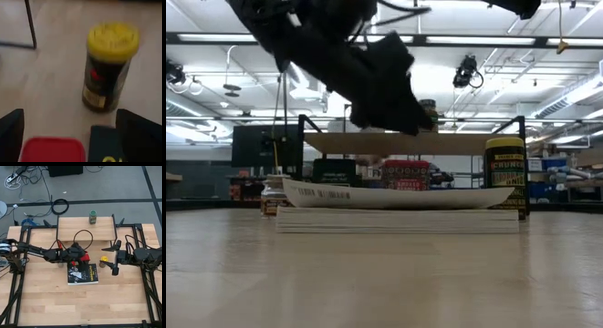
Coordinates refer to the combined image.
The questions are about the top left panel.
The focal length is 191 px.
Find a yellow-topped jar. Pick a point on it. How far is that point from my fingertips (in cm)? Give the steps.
Where the fingertips would meet: pixel (71, 119), depth ≈ 11.0 cm
Yellow-topped jar: pixel (109, 65), depth ≈ 18.0 cm
Forward = object depth - fingertip depth = 18.0 - 11.0 = 7.0 cm
Right of the fingertips ≈ 4.3 cm
Down from the fingertips ≈ -3.8 cm
Total distance = √(forward² + right² + down²) = √(7.0² + 4.3² + (-3.8)²) = 9.1 cm
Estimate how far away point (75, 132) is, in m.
0.237
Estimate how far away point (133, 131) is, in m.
0.087
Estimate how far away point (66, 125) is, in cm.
24.5
